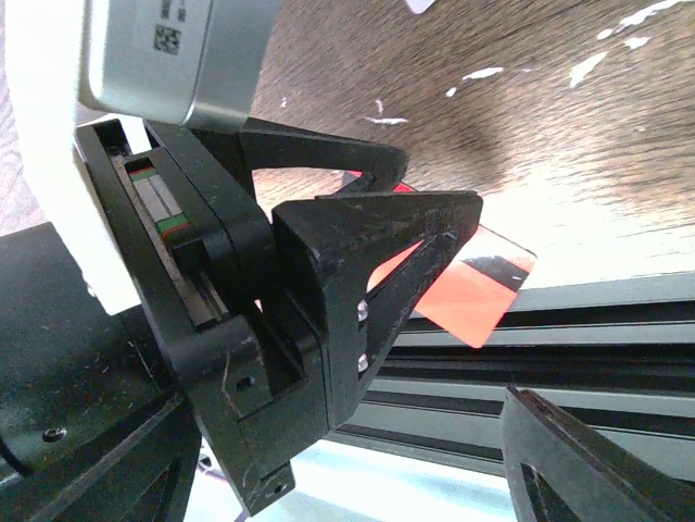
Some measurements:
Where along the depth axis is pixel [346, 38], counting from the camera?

Approximately 15.5 cm.

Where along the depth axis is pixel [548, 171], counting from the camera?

Approximately 13.7 cm.

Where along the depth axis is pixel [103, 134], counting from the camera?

Approximately 11.5 cm.

